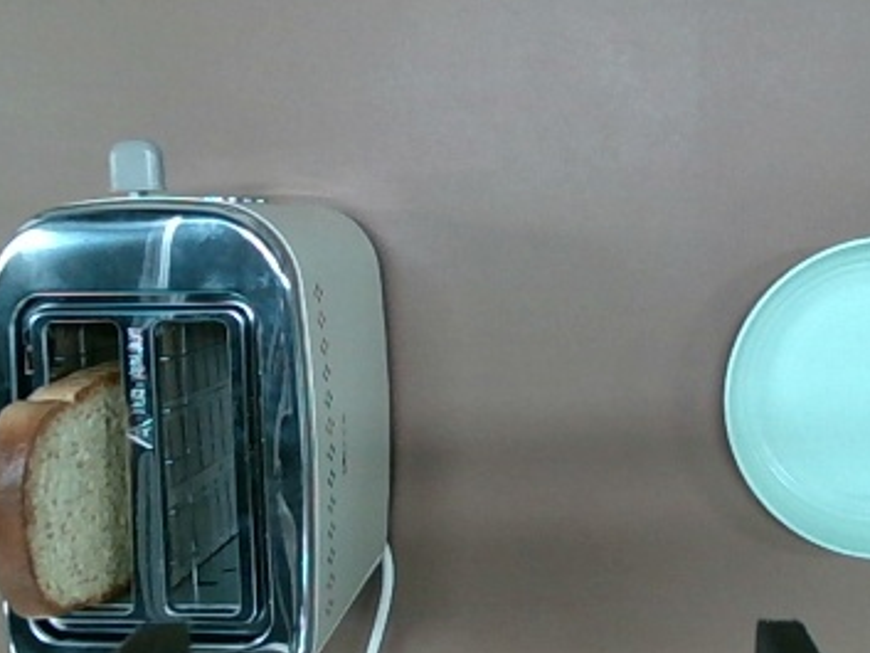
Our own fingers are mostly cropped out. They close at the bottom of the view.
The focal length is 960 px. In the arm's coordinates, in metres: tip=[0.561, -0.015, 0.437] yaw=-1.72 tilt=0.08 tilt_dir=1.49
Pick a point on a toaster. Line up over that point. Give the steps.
Toaster: pixel (230, 306)
Spot straight below the gripper: (577, 311)
Error right in the image ≈ -0.151 m
Error up in the image ≈ 0.027 m
Image right, in the arm's axes = (cos(yaw), sin(yaw)) = (cos(-1.72), sin(-1.72)) = (-0.149, -0.989)
Image up, in the arm's axes = (-sin(yaw), cos(yaw)) = (0.989, -0.149)
Move = error right * image right + error up * image up = -0.151 * (-0.149, -0.989) + 0.027 * (0.989, -0.149) = (0.049, 0.145) m
Goal = tip + move = (0.561, -0.015) + (0.049, 0.145) = (0.610, 0.130) m
Distance to move = sqrt(0.049^2 + 0.145^2) = 0.153 m
Lined up before the move (within 0.02 m)? 0.153 >= 0.02, so no
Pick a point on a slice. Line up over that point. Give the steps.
Slice: pixel (55, 484)
Spot straight below the gripper: (577, 311)
Error right in the image ≈ -0.221 m
Error up in the image ≈ -0.047 m
Image right, in the arm's axes = (cos(yaw), sin(yaw)) = (cos(-1.72), sin(-1.72)) = (-0.149, -0.989)
Image up, in the arm's axes = (-sin(yaw), cos(yaw)) = (0.989, -0.149)
Move = error right * image right + error up * image up = -0.221 * (-0.149, -0.989) + (-0.047) * (0.989, -0.149) = (-0.014, 0.226) m
Goal = tip + move = (0.561, -0.015) + (-0.014, 0.226) = (0.547, 0.211) m
Distance to move = sqrt((-0.014)^2 + 0.226^2) = 0.226 m
Lined up before the move (within 0.02 m)? 0.226 >= 0.02, so no
